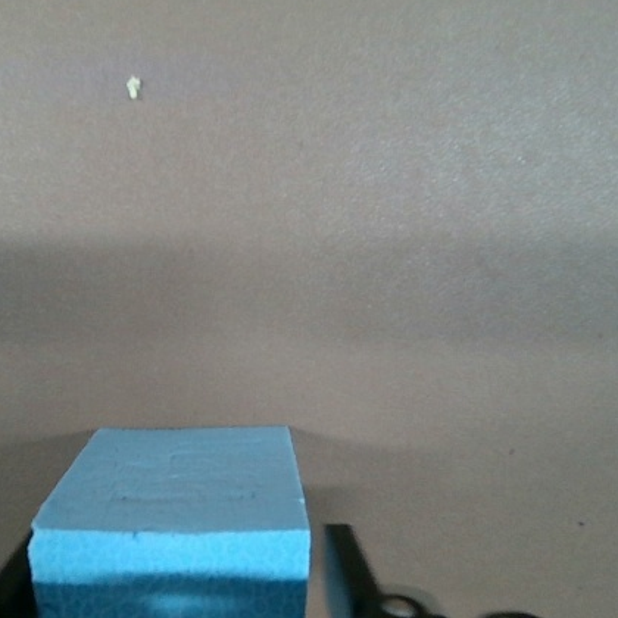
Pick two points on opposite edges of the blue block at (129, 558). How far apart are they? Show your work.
True span ≈ 5.7 cm
Endpoints: (30, 558), (308, 558)
Span in pixels = 308 − 30 = 278 px
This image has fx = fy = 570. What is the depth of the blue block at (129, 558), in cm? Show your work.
Distance from the camera = focal length × true span / span in pixels = 570 × 5.7 / 278 = 11.7 cm
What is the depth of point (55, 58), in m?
0.150
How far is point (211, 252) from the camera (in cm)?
16.0
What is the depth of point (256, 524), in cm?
11.9
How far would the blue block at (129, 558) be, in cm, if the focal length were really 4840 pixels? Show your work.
Distance from the camera = focal length × true span / span in pixels = 4840 × 5.7 / 278 = 99.2 cm
